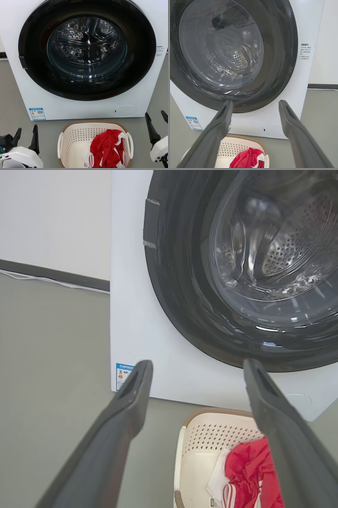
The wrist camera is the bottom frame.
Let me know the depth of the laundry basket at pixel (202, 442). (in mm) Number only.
540
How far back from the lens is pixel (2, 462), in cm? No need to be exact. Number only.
51
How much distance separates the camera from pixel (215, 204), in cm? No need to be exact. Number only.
32
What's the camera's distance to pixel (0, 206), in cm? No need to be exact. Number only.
95
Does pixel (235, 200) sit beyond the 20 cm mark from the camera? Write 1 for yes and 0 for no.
1
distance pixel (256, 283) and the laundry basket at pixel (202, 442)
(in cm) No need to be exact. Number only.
38
